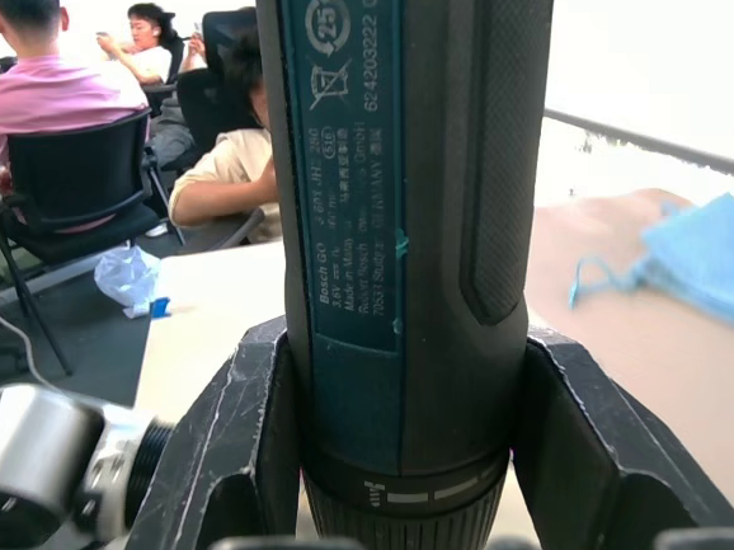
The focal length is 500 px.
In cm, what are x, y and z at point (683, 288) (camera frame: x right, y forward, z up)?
(32.2, 50.3, -1.4)

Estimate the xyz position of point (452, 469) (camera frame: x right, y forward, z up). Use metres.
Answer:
(0.013, 0.073, -0.028)

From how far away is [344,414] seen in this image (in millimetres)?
71

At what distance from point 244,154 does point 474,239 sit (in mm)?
1072

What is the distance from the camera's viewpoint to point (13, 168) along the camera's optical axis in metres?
1.205

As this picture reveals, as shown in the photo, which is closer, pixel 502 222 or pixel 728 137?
pixel 502 222

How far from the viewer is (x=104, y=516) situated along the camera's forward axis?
23.7 centimetres

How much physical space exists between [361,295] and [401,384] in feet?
0.044

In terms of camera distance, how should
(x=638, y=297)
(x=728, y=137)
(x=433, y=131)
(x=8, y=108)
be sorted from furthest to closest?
1. (x=8, y=108)
2. (x=728, y=137)
3. (x=638, y=297)
4. (x=433, y=131)

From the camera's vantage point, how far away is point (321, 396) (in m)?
0.072

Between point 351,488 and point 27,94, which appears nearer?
point 351,488

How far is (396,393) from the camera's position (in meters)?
0.067

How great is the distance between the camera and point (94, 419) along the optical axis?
0.845 feet

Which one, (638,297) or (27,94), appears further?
(27,94)

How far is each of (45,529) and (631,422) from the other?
0.915 feet

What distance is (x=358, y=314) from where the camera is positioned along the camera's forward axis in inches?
2.51

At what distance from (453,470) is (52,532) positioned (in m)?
0.252

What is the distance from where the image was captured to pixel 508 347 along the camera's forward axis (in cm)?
7.0

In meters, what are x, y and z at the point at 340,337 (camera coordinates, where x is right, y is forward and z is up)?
(-0.003, 0.066, -0.008)

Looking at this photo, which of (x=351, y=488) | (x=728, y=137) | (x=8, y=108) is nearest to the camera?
(x=351, y=488)

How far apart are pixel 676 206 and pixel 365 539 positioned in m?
0.784

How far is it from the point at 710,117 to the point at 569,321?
0.545 m

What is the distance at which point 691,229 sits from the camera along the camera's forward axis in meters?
0.537
